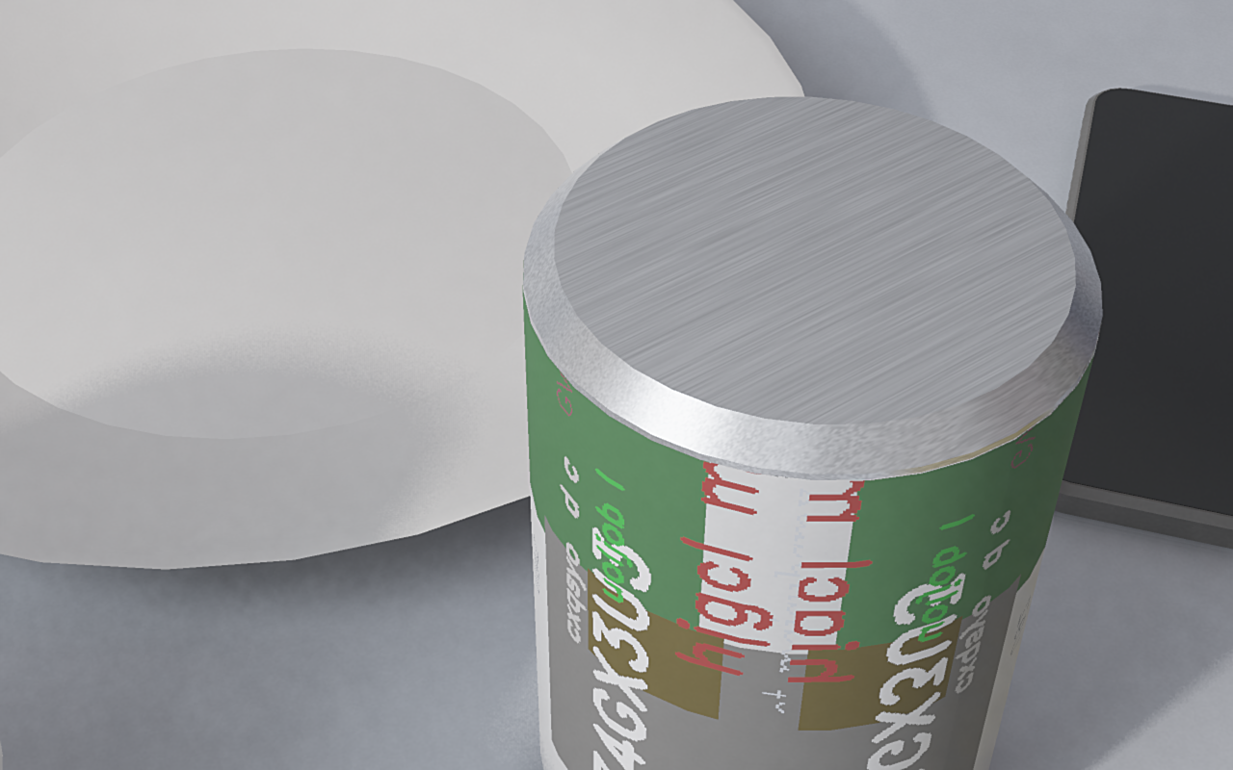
closer: pixel [105, 15] or pixel [1007, 388]:
pixel [1007, 388]
proximity winner pixel [405, 38] vs the can at [794, 439]:
the can at [794, 439]
pixel [105, 15] → the can at [794, 439] length:
12.0 inches
